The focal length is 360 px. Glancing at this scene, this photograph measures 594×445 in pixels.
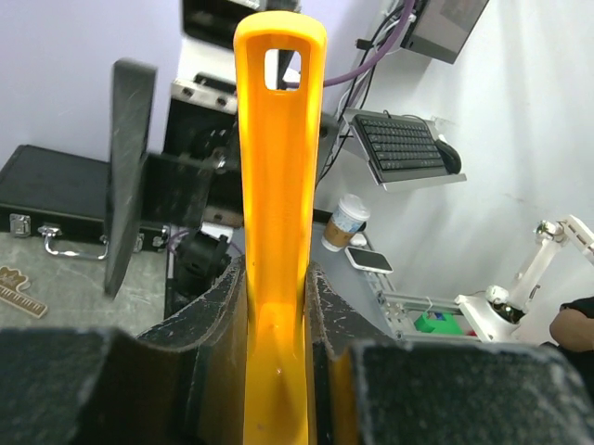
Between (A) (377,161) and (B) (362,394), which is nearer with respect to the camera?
(B) (362,394)

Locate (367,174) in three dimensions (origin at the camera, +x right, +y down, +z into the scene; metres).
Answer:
(0.207, -0.146, 1.056)

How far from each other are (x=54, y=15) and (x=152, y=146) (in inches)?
10.95

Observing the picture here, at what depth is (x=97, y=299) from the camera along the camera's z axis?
0.597 meters

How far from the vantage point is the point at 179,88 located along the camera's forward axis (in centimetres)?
21.2

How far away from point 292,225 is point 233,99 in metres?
0.134

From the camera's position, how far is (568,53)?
970mm

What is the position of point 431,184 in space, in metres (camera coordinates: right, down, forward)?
(0.303, -0.092, 0.812)

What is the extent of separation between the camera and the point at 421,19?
0.583 meters

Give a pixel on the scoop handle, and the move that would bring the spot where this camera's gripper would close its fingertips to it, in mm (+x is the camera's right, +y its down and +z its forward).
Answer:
(279,177), offset (1, -32, -42)

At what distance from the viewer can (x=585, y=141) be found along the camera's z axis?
118.0 cm

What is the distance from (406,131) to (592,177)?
0.936 m

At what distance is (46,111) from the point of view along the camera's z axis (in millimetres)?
701

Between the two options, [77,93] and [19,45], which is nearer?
[19,45]

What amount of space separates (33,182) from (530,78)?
121.9cm

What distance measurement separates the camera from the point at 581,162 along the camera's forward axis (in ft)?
4.060

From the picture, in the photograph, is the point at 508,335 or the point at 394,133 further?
the point at 508,335

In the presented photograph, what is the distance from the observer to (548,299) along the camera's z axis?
1338mm
